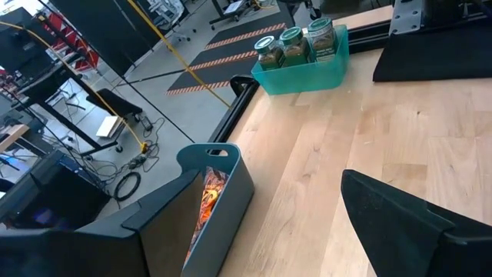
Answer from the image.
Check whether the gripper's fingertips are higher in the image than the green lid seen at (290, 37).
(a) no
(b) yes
(a) no
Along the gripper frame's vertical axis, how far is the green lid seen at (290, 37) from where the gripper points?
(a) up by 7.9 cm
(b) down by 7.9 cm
(a) up by 7.9 cm
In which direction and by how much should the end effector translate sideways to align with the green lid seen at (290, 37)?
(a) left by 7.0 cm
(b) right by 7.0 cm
(b) right by 7.0 cm
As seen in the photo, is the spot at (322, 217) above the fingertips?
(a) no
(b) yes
(a) no
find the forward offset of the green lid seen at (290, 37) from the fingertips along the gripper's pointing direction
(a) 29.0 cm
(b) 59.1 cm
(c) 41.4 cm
(c) 41.4 cm
